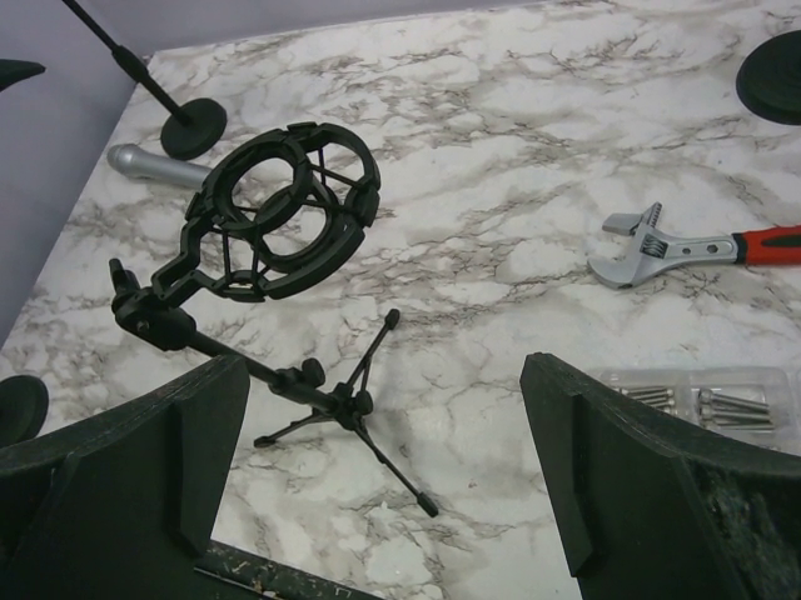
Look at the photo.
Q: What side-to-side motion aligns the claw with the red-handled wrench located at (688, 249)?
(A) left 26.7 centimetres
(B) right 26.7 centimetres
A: (B)
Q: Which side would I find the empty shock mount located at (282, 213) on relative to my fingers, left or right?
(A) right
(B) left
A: (B)
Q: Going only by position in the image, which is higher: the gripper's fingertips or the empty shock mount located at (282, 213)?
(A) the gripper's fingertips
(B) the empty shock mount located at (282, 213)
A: (B)
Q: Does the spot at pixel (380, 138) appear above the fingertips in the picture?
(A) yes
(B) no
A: (A)
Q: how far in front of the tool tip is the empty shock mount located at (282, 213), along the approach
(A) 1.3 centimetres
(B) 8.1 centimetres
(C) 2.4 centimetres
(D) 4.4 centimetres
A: (B)
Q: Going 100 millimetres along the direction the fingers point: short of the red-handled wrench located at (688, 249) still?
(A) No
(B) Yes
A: (B)
